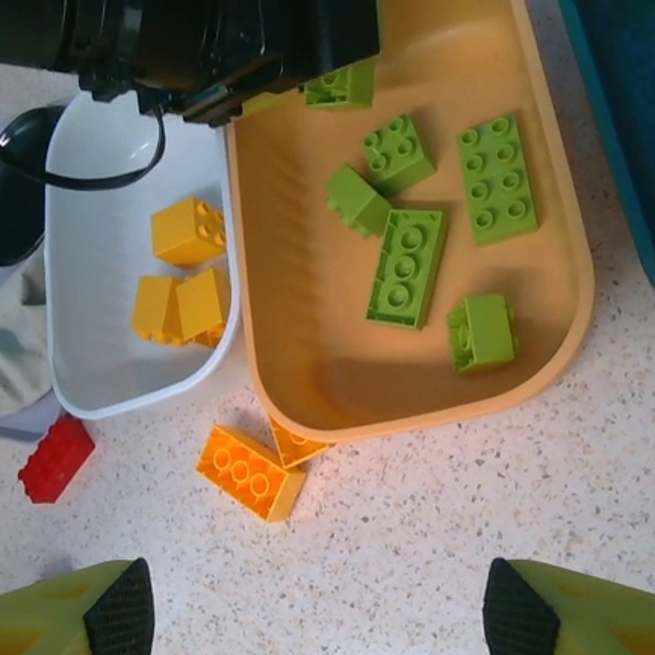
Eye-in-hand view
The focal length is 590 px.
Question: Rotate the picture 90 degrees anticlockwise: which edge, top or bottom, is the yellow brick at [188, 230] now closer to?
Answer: bottom

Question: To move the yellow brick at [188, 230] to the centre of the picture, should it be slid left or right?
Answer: right

